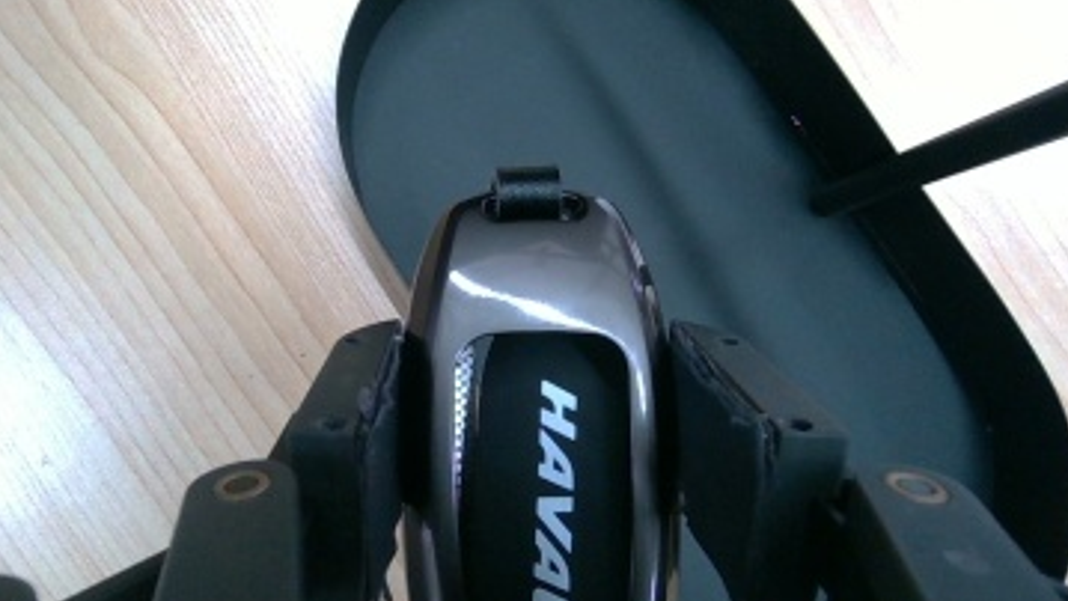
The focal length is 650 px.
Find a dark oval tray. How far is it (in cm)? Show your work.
Position in the image: (658, 84)
Edge pixels: (352, 21), (1016, 327)
Apparent span = sqrt((1016 - 352)**2 + (327 - 21)**2) = 731 px
Actual span ~ 23.9 cm
Depth = focal length * actual span / apparent span = 650 * 23.9 / 731 = 21.3 cm
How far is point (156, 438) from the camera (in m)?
0.213
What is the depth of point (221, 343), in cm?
21.6
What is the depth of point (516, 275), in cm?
8.5
